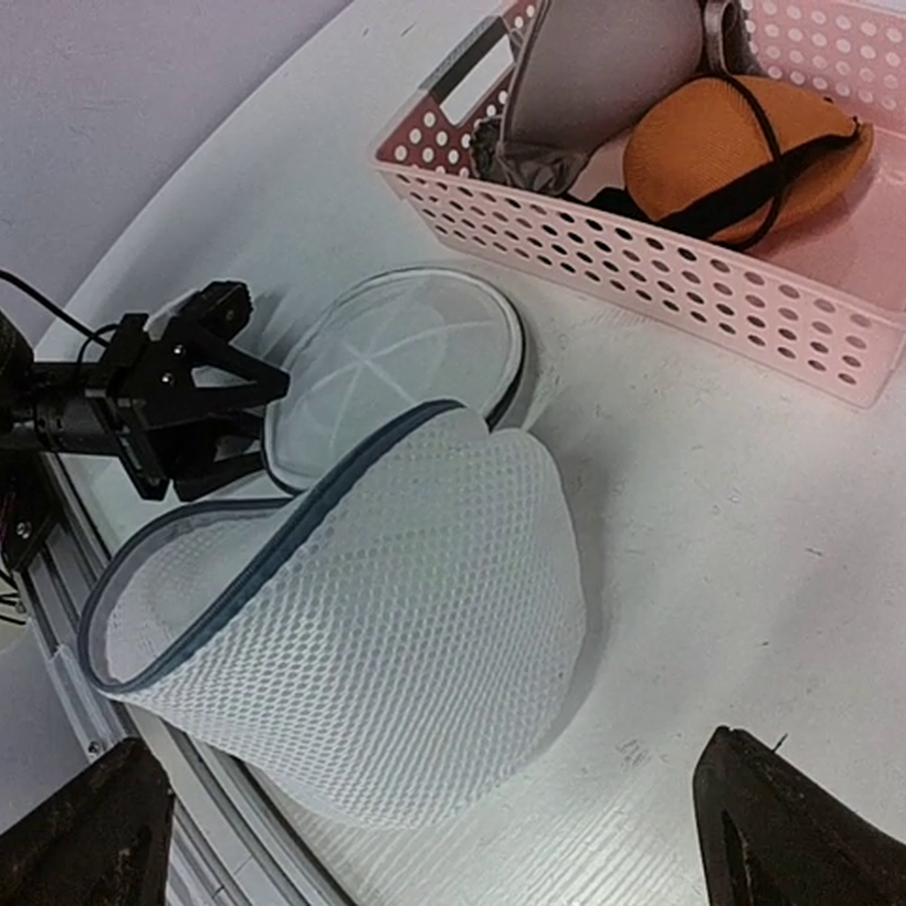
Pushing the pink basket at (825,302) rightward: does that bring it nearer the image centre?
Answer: No.
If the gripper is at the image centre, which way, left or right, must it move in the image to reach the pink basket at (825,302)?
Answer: Right.
